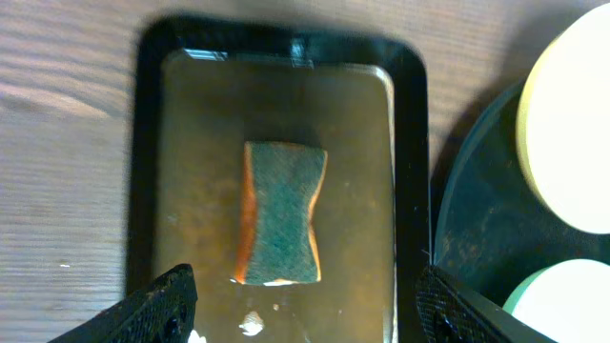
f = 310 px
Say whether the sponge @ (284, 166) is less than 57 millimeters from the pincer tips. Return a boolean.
false

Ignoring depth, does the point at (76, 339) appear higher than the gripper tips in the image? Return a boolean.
false

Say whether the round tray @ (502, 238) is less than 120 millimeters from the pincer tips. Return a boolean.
false

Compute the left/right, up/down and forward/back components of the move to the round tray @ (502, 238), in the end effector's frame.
167 millimeters right, then 94 millimeters down, then 139 millimeters forward

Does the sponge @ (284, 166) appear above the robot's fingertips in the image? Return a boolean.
true

